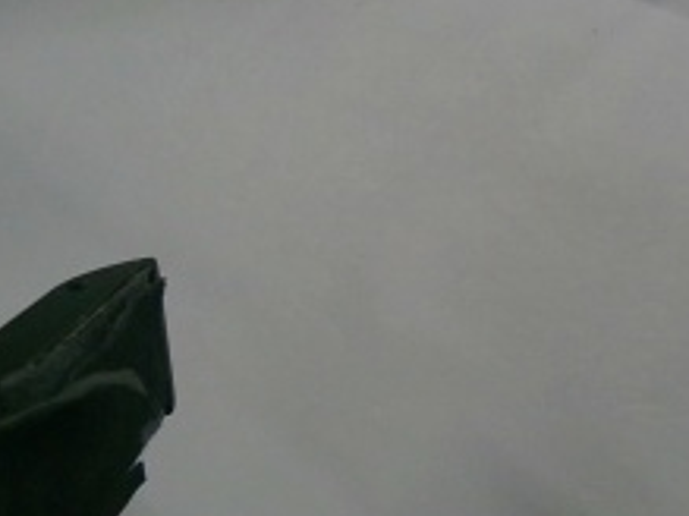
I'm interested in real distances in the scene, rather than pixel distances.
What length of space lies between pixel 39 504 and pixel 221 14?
0.825ft

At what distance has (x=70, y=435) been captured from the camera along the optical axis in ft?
0.236

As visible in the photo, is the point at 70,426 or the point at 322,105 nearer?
the point at 70,426

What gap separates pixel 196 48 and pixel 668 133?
0.179 metres

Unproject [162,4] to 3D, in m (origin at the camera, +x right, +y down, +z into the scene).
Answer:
(-0.076, -0.107, 0.298)

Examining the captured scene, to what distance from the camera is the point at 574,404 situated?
165mm

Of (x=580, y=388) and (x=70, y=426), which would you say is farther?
(x=580, y=388)

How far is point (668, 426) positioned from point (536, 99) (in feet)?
0.387

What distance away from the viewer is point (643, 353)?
6.61 inches

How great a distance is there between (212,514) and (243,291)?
0.063 m

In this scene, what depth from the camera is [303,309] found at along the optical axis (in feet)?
0.646

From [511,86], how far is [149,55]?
5.64 inches

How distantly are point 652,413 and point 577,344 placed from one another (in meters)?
0.025

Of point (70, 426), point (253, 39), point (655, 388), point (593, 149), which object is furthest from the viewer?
point (253, 39)

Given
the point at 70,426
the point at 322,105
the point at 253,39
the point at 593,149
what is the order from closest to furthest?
the point at 70,426 < the point at 593,149 < the point at 322,105 < the point at 253,39

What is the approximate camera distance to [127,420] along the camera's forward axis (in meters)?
0.081

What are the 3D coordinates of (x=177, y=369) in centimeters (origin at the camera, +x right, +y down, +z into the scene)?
(-4.5, 3.1, 19.4)

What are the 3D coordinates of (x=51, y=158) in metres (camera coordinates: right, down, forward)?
(-0.102, -0.035, 0.254)

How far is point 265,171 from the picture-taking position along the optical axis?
0.757 feet

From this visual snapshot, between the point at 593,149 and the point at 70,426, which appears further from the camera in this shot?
the point at 593,149

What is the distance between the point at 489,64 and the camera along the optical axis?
0.240 meters

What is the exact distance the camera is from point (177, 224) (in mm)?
225

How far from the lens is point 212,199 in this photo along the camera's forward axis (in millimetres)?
228
